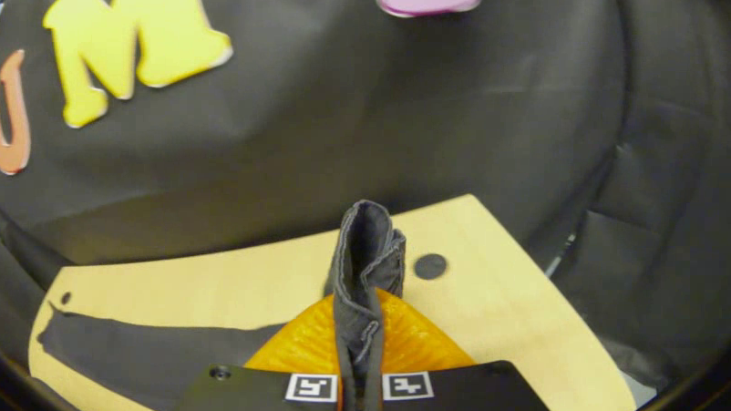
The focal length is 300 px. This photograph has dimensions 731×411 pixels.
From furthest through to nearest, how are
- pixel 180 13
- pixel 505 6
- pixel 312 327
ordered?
1. pixel 505 6
2. pixel 180 13
3. pixel 312 327

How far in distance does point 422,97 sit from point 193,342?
523mm

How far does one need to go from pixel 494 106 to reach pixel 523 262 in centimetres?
29.2

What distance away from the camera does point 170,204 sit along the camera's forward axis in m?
0.396

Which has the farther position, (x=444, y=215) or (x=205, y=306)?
(x=444, y=215)

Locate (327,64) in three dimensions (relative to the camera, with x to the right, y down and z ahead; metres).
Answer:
(-0.046, -0.197, 0.319)

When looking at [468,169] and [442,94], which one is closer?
[442,94]

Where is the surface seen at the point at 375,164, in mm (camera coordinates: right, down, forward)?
(17, -72, 446)

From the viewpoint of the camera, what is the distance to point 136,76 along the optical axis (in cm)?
25.5

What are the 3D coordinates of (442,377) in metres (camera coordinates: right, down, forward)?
(0.022, 0.057, 0.068)

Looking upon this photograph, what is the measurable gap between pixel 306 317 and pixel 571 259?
93.4 centimetres

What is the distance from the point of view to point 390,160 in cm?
45.0

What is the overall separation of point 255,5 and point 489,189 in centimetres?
53.3

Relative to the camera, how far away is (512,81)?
0.408 metres

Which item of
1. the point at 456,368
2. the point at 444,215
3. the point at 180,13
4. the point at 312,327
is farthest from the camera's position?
the point at 444,215

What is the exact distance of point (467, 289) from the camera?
1.187 ft

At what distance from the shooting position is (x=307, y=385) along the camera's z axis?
6.6 centimetres

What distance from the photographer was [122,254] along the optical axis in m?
0.441

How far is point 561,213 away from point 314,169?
24.47 inches

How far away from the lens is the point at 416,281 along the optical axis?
1.279ft

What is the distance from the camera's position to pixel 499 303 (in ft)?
1.083

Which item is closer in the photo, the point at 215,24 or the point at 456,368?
the point at 456,368

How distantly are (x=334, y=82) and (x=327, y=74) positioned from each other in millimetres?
16
